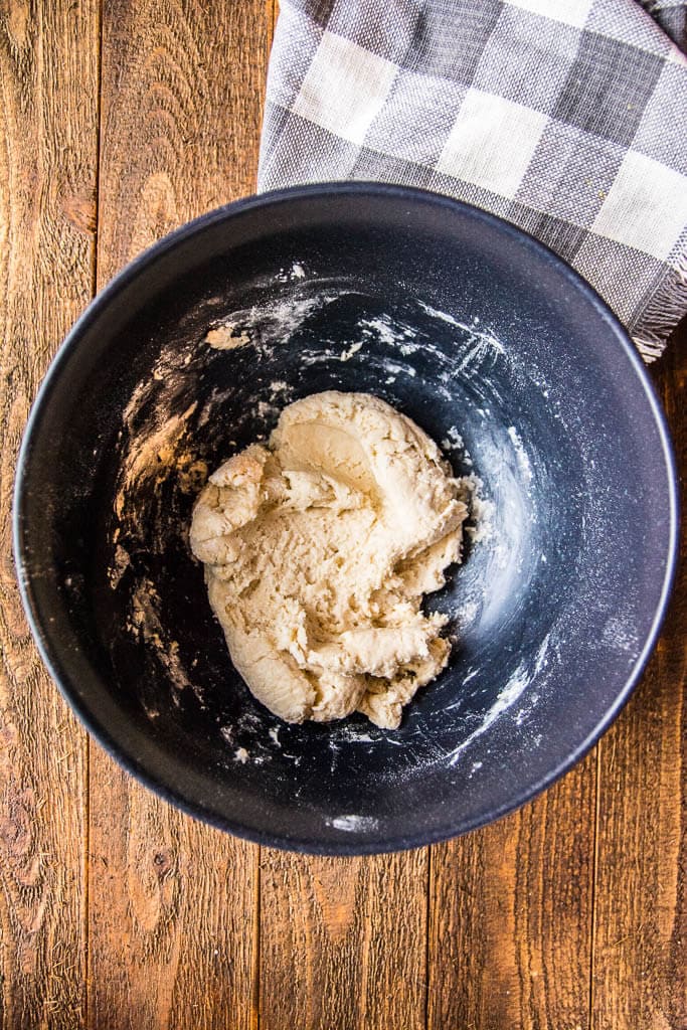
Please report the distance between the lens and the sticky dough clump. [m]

0.498m

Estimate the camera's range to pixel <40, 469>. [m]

0.423m

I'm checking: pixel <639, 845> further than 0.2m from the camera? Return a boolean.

true

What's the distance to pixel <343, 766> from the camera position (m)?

0.469m

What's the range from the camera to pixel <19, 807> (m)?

0.523m

